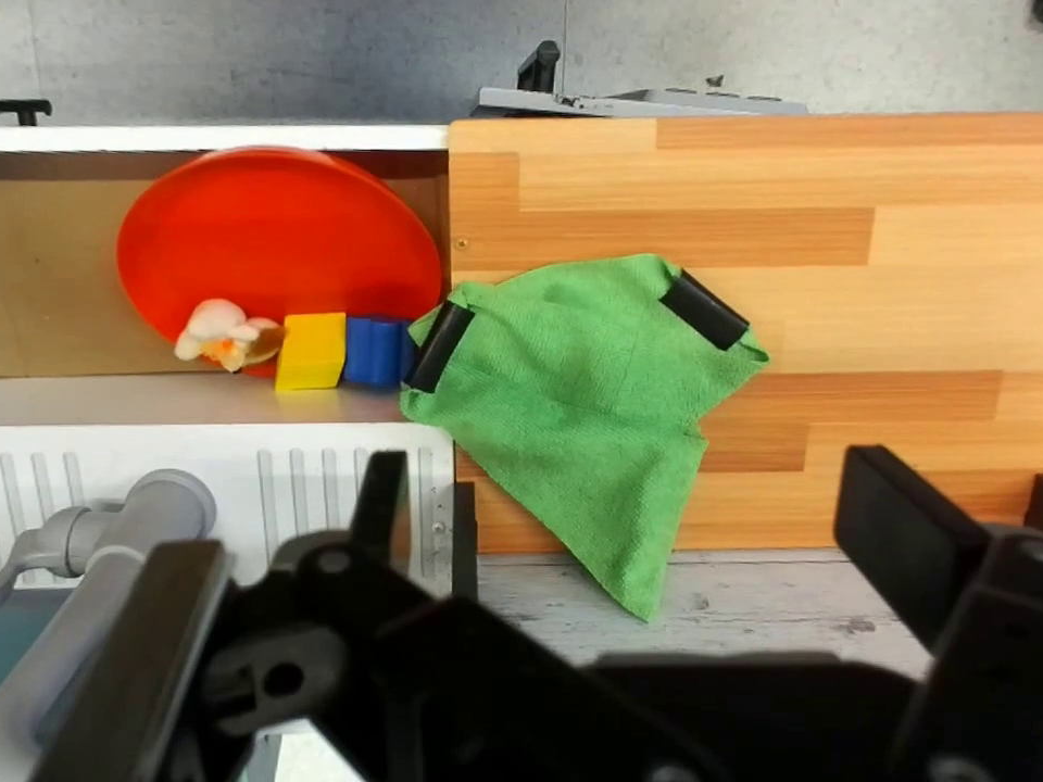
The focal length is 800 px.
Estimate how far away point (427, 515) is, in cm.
49.3
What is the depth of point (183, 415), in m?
0.480
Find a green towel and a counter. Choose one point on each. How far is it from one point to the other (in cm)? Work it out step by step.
Green towel: pixel (591, 403), depth ≈ 45.6 cm
Counter: pixel (938, 327), depth ≈ 47.9 cm
Difference across the image ≈ 21.6 cm
Depth difference = 47.9 - 45.6 = 2.3 cm
Distance = √(difference across the image² + depth difference²) = √(21.6² + 2.3²) = 21.7 cm
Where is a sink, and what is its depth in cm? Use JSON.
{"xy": [124, 138], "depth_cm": 47.7}
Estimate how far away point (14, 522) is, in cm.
48.9
